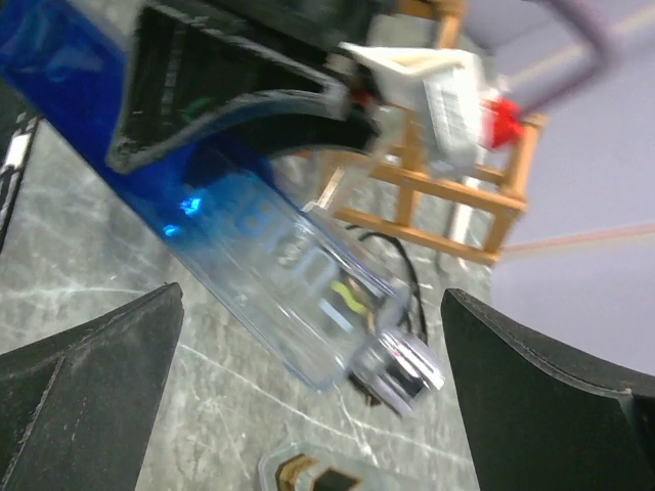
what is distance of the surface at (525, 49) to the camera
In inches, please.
The depth is 33.7 inches.
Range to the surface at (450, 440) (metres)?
I'd say 0.671 metres.
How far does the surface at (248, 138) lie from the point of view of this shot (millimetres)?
236 millimetres or so.
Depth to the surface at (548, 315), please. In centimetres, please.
That's 70.6 centimetres.
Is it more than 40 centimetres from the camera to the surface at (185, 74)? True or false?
false
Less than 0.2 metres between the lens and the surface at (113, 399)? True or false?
true
